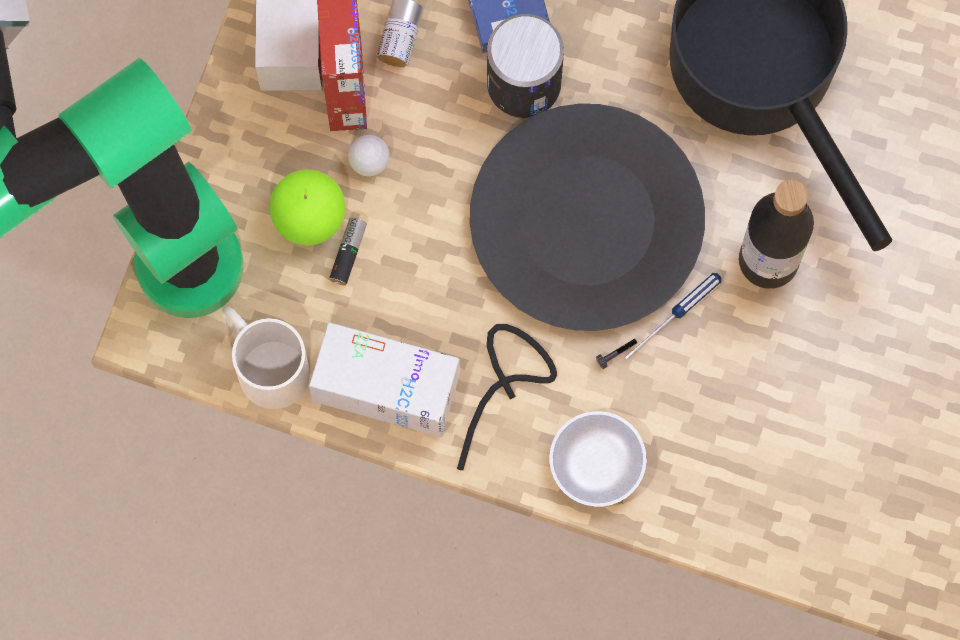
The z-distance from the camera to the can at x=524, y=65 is 3.12 metres.
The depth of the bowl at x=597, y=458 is 3.14 metres.
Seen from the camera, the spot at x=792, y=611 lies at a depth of 3.91 metres.
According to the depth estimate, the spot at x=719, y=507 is 3.13 metres from the camera.
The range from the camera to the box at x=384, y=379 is 3.09 metres.
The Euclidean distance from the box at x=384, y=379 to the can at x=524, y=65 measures 0.33 metres.
